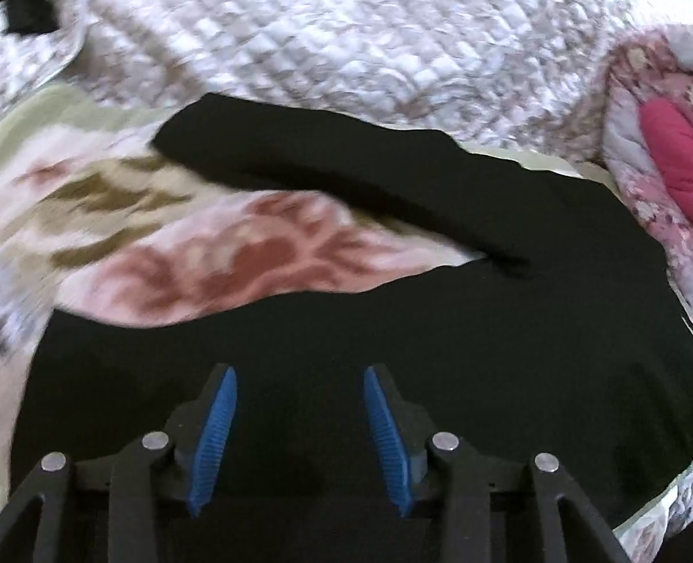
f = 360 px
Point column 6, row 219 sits 17.5 cm from the camera.
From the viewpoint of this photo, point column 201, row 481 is 6.6 cm away.
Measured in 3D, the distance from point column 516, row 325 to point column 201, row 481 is 21.8 cm.
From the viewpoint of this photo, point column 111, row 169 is 22.6 cm away.
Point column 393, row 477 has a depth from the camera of 7.8 cm.
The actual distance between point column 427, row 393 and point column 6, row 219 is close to 32.2 cm.
